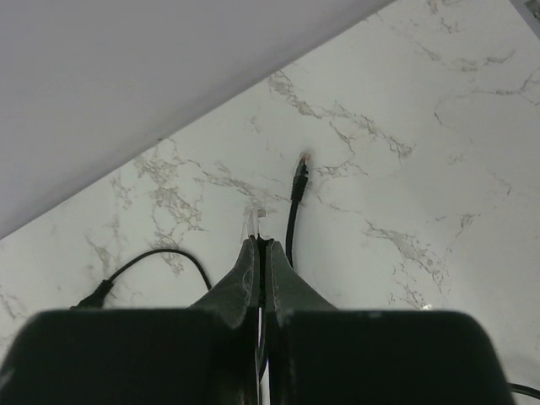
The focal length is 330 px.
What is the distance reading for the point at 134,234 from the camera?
34.9cm

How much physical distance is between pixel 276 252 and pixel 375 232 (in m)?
0.17

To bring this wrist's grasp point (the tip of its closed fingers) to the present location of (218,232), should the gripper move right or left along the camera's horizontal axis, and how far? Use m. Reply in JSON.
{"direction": "left", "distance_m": 0.046}

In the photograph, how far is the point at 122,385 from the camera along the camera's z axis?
0.03 meters

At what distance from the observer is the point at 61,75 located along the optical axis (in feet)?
0.78

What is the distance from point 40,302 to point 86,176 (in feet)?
0.51

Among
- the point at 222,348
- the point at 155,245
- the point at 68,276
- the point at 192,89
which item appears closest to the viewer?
the point at 222,348

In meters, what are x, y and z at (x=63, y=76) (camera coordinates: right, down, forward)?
(-0.149, -0.093, 0.238)

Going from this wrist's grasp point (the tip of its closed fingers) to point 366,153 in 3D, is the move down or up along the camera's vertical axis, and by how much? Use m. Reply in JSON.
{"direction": "up", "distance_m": 0.064}

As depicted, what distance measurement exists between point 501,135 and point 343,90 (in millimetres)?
133

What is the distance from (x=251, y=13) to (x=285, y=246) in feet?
0.63

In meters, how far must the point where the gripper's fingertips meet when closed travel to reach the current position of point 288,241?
0.14

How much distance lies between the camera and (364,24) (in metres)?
0.30

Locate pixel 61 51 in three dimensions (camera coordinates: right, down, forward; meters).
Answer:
(-0.139, -0.102, 0.219)

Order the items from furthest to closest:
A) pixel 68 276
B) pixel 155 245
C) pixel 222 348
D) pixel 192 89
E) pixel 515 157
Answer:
pixel 68 276, pixel 155 245, pixel 192 89, pixel 515 157, pixel 222 348

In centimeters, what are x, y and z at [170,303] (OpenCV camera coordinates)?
(-9.7, 9.9, 32.6)

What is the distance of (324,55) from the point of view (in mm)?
310

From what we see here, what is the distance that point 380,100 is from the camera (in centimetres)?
28.9

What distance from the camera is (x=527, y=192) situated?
24.9cm

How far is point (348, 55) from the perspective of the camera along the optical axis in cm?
30.3

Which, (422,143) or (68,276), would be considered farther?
(68,276)

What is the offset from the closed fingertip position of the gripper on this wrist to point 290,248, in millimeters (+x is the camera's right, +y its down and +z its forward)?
(21, 19, 142)

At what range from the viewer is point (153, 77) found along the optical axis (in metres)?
0.27

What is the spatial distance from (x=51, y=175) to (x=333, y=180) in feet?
0.95

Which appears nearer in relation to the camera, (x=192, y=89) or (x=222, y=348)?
(x=222, y=348)
